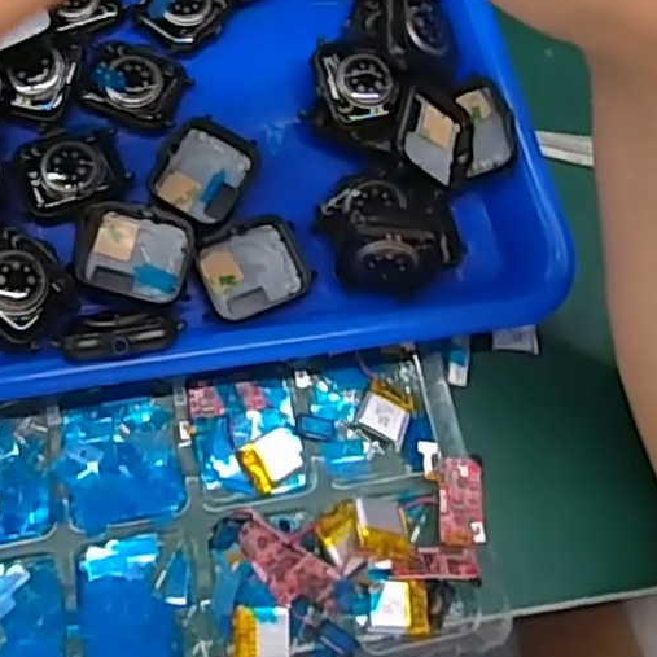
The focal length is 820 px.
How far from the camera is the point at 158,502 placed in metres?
0.319

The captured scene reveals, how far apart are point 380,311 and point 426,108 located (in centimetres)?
8.9

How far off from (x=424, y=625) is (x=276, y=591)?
0.054m

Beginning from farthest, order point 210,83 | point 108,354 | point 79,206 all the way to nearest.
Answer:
point 210,83
point 79,206
point 108,354

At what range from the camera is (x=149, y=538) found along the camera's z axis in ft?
1.053

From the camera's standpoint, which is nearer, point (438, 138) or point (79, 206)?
point (79, 206)

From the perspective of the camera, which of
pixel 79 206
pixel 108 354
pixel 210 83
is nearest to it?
pixel 108 354

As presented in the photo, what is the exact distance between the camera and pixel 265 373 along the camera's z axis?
342 mm

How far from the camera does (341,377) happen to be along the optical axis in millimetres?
350

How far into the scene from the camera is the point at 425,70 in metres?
0.351

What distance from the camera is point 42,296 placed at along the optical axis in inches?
11.50

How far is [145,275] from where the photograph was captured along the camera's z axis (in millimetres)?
310

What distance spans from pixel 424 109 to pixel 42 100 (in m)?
0.162

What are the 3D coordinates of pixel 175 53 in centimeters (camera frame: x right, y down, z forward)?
(-6.7, -12.2, 34.2)

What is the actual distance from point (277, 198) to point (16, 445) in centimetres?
14.3

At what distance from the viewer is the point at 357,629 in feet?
1.079

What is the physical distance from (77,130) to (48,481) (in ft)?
0.462

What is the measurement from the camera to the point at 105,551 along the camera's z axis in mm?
312

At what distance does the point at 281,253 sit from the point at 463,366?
0.284ft

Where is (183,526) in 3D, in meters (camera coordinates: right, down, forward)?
(-0.057, 0.072, 0.323)

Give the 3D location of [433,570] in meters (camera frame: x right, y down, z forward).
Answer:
(0.033, 0.082, 0.325)
